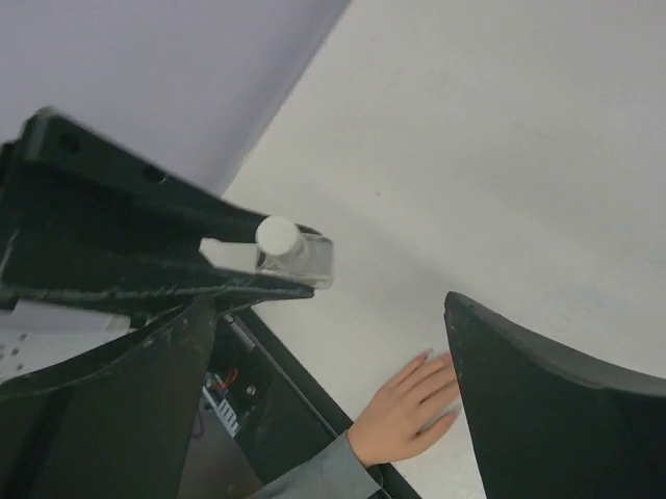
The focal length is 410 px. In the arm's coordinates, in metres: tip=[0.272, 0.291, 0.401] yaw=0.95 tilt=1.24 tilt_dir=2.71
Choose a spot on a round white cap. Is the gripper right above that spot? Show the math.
Round white cap: pixel (278, 234)
Where the gripper would land: (496, 356)
Offset right in the image ≈ -0.018 m
Offset up in the image ≈ 0.027 m
Image right, in the arm's axes = (cos(yaw), sin(yaw)) = (cos(0.95), sin(0.95)) = (0.582, 0.813)
Image up, in the arm's axes = (-sin(yaw), cos(yaw)) = (-0.813, 0.582)
Move = offset right × image right + offset up × image up = -0.018 × (0.582, 0.813) + 0.027 × (-0.813, 0.582) = (-0.032, 0.001) m
Goal = tip + move = (0.272, 0.291) + (-0.032, 0.001) = (0.240, 0.292) m
Distance to move = √((-0.032)² + 0.001²) = 0.032 m
Lined up (within 0.02 m)? 0.032 ≥ 0.02, so no
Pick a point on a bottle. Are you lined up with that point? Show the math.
Bottle: pixel (292, 255)
Where the gripper would land: (496, 356)
Offset right in the image ≈ -0.019 m
Offset up in the image ≈ 0.022 m
Image right, in the arm's axes = (cos(yaw), sin(yaw)) = (cos(0.95), sin(0.95)) = (0.582, 0.813)
Image up, in the arm's axes = (-sin(yaw), cos(yaw)) = (-0.813, 0.582)
Move = offset right × image right + offset up × image up = -0.019 × (0.582, 0.813) + 0.022 × (-0.813, 0.582) = (-0.029, -0.003) m
Goal = tip + move = (0.272, 0.291) + (-0.029, -0.003) = (0.243, 0.288) m
Distance to move = √((-0.029)² + (-0.003)²) = 0.029 m
Lined up (within 0.02 m)? 0.029 ≥ 0.02, so no
